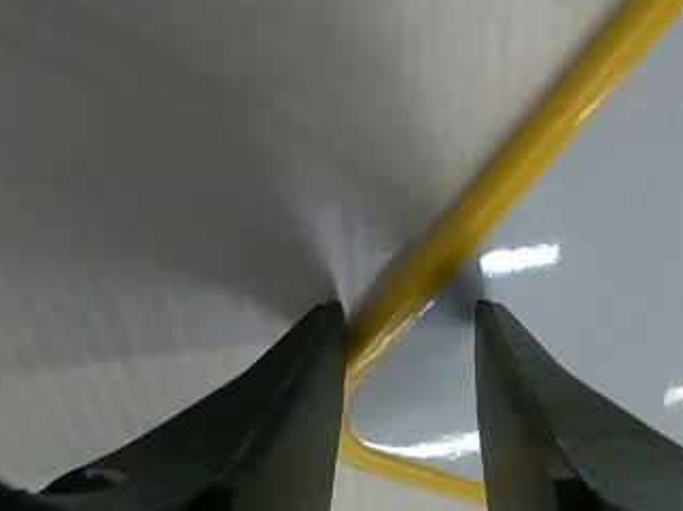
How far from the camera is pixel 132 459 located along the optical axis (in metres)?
0.081

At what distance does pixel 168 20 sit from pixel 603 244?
8.7cm

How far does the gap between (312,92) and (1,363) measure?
0.240ft

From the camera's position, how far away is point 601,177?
0.467ft

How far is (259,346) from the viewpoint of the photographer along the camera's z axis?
153 millimetres

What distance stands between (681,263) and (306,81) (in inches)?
3.36

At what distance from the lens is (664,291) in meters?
0.163

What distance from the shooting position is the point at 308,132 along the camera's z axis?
0.128 meters

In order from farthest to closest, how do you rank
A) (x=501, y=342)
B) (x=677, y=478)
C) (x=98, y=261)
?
1. (x=98, y=261)
2. (x=501, y=342)
3. (x=677, y=478)

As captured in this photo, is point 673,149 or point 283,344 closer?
point 283,344

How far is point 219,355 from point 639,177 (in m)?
0.082

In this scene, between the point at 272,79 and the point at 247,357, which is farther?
the point at 247,357

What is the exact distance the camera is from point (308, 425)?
0.323ft

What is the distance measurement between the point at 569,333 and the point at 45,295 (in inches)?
3.84

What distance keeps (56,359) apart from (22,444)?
0.075 feet

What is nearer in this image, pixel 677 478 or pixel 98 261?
pixel 677 478

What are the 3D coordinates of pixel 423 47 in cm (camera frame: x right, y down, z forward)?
(1.2, -3.1, 12.2)

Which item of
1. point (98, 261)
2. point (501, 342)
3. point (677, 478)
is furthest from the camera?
point (98, 261)

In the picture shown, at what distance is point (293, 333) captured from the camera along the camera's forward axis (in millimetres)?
125

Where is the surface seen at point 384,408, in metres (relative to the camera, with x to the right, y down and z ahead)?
(0.009, 0.031, 0.169)

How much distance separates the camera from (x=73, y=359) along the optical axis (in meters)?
0.149

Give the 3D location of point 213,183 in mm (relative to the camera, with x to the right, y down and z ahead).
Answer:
(-20, -11, 131)

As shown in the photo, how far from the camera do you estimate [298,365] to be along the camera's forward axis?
0.110 metres
